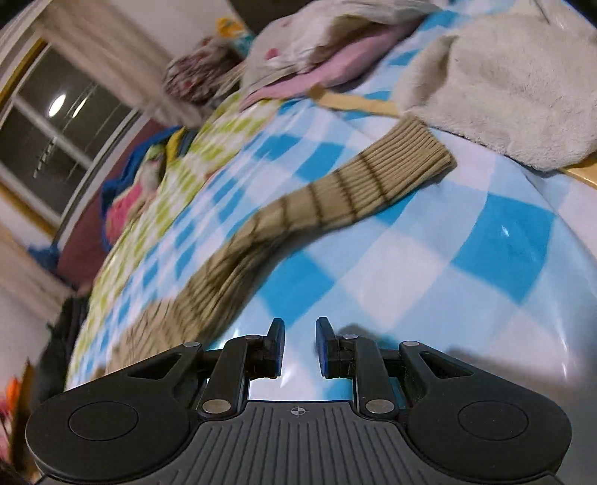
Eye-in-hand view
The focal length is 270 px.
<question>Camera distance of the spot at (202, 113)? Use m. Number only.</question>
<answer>1.814</answer>
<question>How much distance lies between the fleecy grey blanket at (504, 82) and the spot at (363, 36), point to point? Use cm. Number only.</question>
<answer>28.5</answer>
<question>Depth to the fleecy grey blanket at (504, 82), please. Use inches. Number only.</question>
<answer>5.8</answer>
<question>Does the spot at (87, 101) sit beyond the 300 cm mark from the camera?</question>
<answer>No.</answer>
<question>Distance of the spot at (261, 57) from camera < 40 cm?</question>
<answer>No.</answer>
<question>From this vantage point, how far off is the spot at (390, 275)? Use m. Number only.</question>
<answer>0.178</answer>
